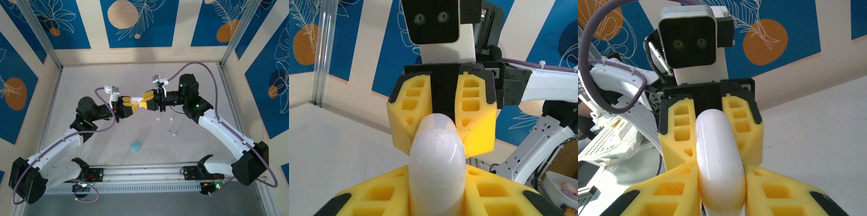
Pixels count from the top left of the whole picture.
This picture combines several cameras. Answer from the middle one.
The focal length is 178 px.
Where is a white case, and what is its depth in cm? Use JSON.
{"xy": [435, 148], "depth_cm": 6.1}
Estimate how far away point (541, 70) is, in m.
0.302
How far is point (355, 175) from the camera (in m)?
0.493
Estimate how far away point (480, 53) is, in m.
0.229
